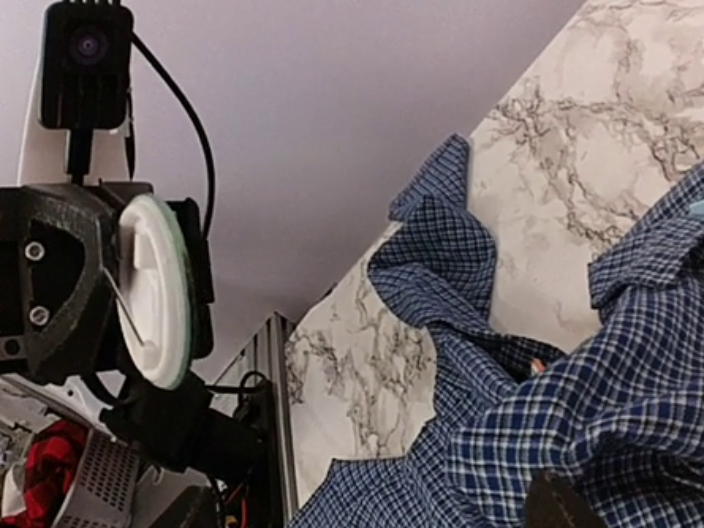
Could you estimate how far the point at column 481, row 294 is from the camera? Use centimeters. Approximately 37.8 cm.
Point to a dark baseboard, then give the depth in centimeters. I don't see any dark baseboard in this image.
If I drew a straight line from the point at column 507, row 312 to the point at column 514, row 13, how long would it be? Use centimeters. Approximately 38.0 cm.
